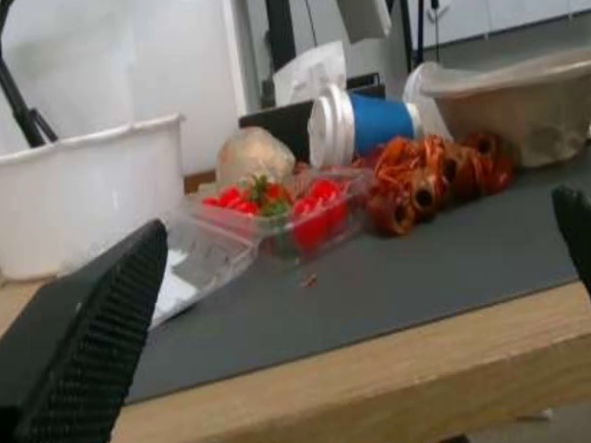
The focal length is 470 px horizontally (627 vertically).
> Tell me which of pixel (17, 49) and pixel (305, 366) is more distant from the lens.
Pixel (17, 49) is the more distant one.
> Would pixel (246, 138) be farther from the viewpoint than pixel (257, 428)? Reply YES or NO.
YES
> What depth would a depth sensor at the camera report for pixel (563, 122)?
The depth is 366 mm.
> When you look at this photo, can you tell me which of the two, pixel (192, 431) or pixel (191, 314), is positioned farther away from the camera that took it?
The more distant is pixel (191, 314).
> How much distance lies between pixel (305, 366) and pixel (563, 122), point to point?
Looks like 290 mm.
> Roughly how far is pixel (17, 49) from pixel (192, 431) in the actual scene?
It's about 788 mm.
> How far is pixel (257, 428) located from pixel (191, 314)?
~117 mm
